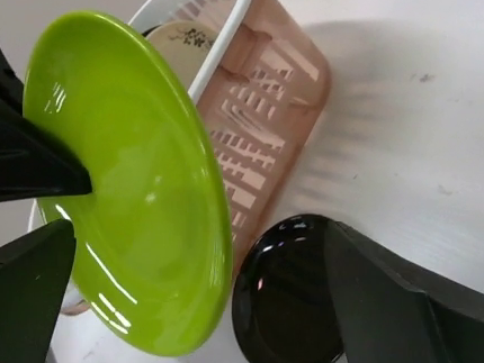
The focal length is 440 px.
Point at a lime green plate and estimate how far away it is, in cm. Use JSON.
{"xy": [153, 257], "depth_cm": 20.0}
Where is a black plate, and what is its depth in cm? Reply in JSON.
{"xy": [284, 311], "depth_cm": 40.3}
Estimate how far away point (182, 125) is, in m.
0.15
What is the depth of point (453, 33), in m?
0.41
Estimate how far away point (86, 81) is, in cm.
19.7
